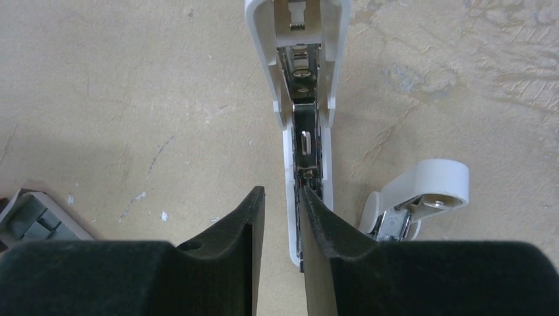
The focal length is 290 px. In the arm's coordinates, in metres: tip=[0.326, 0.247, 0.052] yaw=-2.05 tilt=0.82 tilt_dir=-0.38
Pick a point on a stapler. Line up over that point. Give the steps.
Stapler: at (297, 27)
Going straight down, the gripper lands at: (288, 182)
Error right in the image ≈ 0.012 m
Error up in the image ≈ 0.061 m
Image right, in the arm's axes = (cos(yaw), sin(yaw)) = (cos(-2.05), sin(-2.05)) = (-0.461, -0.887)
Image up, in the arm's axes = (-sin(yaw), cos(yaw)) = (0.887, -0.461)
Move = error right × image right + error up × image up = 0.012 × (-0.461, -0.887) + 0.061 × (0.887, -0.461) = (0.049, -0.039) m
Target = tip + move = (0.326, 0.247) + (0.049, -0.039) = (0.375, 0.208) m
Distance to move = √(0.049² + (-0.039)²) = 0.063 m
Lined up already (within 0.02 m)? 0.063 ≥ 0.02, so no
